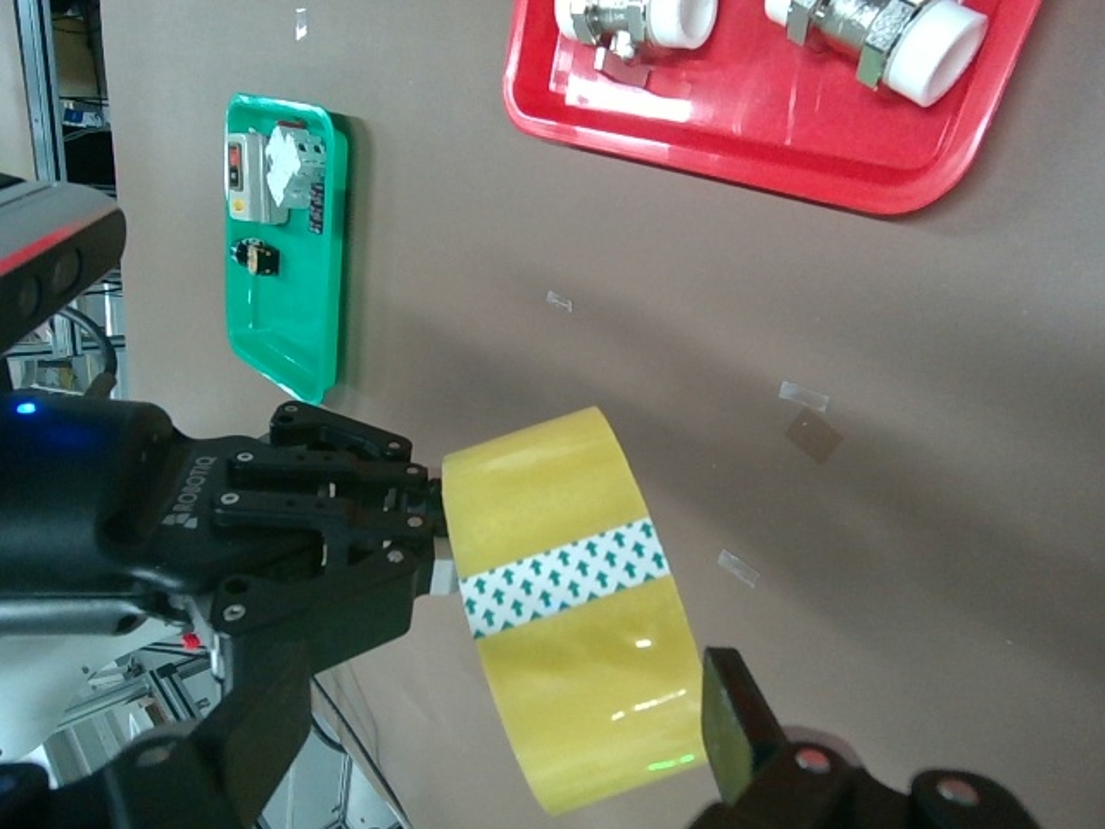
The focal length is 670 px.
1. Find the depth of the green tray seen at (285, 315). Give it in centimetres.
83.0cm
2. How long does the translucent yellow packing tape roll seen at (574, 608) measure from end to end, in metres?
0.121m
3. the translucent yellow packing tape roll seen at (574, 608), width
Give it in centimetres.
6.3cm
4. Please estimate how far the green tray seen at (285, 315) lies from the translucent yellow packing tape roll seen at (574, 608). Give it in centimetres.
73.7cm
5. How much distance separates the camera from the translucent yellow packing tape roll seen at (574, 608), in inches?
8.1in
